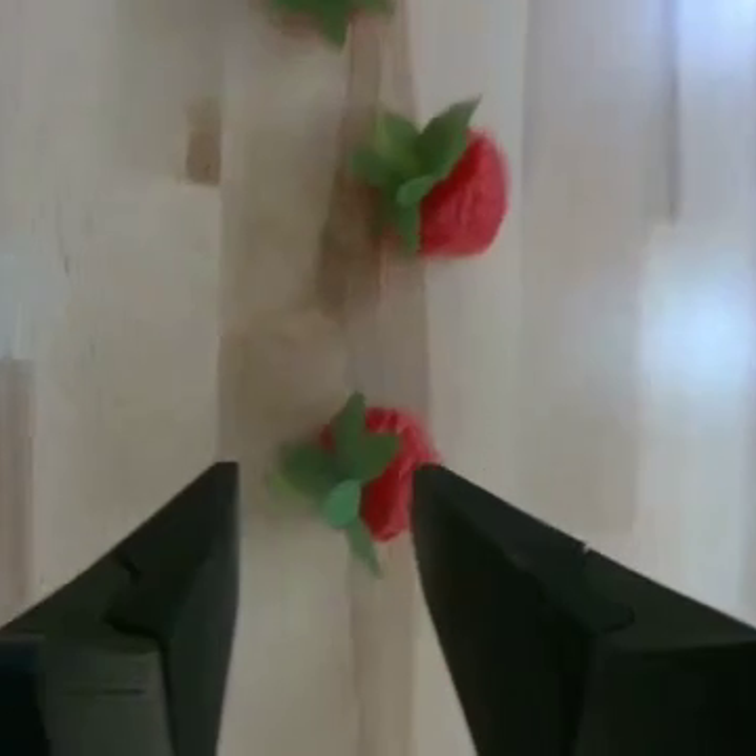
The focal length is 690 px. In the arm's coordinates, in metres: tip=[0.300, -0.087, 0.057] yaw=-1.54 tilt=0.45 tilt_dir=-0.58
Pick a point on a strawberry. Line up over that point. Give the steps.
Strawberry: pixel (433, 169)
Where the gripper would land: (248, 450)
Error right in the image ≈ 0.036 m
Error up in the image ≈ 0.066 m
Image right, in the arm's axes = (cos(yaw), sin(yaw)) = (cos(-1.54), sin(-1.54)) = (0.031, -1.000)
Image up, in the arm's axes = (-sin(yaw), cos(yaw)) = (1.000, 0.031)
Move = error right × image right + error up × image up = 0.036 × (0.031, -1.000) + 0.066 × (1.000, 0.031) = (0.067, -0.034) m
New position = tip + move = (0.300, -0.087) + (0.067, -0.034) = (0.367, -0.121) m
Length of the move = √(0.067² + (-0.034)²) = 0.075 m
Lined up already (within 0.02 m)? 0.075 ≥ 0.02, so no
